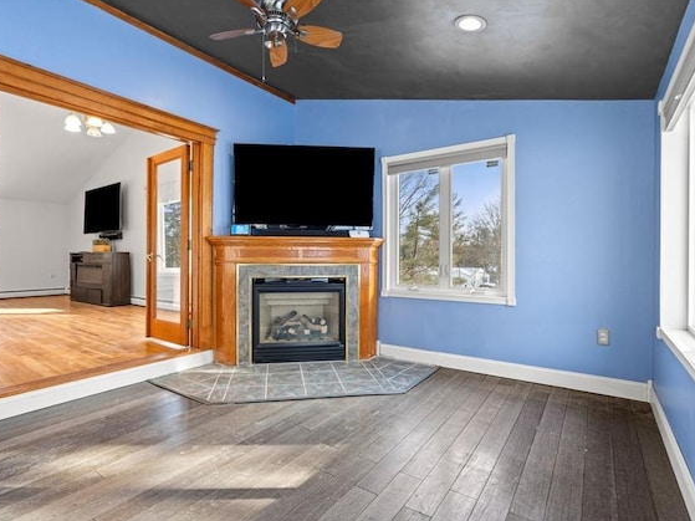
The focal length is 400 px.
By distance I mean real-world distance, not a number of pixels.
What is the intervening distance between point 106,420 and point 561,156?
3.66m

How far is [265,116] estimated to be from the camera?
4.00 meters

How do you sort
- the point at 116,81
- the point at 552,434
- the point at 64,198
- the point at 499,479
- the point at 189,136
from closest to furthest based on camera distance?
1. the point at 499,479
2. the point at 552,434
3. the point at 116,81
4. the point at 189,136
5. the point at 64,198

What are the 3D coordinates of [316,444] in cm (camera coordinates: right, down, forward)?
(-17, 97, 212)

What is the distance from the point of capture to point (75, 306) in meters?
6.93

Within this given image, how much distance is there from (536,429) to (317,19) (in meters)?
2.84

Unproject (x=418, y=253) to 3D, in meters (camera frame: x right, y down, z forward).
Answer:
(0.68, -0.07, 3.91)

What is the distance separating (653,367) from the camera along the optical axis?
2.83 meters

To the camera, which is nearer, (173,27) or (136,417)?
(136,417)

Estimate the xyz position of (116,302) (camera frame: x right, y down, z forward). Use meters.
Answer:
(-4.05, 0.74, 6.97)

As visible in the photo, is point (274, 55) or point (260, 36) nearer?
point (274, 55)

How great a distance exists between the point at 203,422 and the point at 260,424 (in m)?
0.35

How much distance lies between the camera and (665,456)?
6.79 feet

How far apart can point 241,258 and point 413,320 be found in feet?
5.54

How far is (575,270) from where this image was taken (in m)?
3.13

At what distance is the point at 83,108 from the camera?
8.69ft

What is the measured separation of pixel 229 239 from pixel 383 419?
197 cm

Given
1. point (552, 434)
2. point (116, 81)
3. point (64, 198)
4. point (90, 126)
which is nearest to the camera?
point (552, 434)

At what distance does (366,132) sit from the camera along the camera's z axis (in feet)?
13.2

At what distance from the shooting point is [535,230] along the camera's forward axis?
3.27 m

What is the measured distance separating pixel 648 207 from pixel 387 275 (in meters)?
2.12

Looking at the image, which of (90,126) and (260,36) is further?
(90,126)

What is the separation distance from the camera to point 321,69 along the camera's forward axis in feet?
11.1
